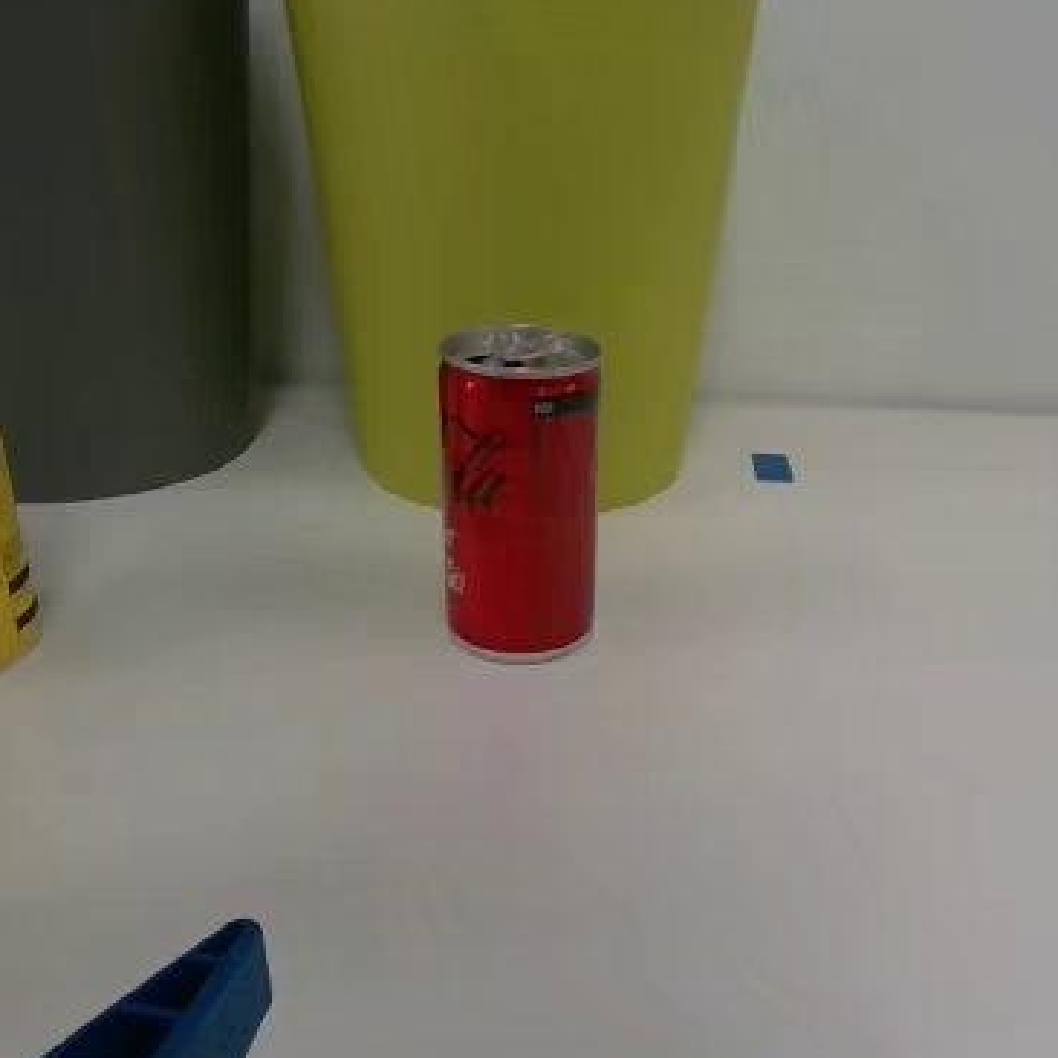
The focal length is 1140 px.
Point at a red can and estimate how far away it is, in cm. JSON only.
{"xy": [518, 432], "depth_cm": 34.9}
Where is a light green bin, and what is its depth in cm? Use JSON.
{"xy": [461, 119], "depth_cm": 41.1}
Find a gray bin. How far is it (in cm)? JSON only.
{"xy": [125, 316], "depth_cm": 46.2}
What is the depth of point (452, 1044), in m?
0.254
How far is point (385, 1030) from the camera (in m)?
0.256
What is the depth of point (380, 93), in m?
0.413
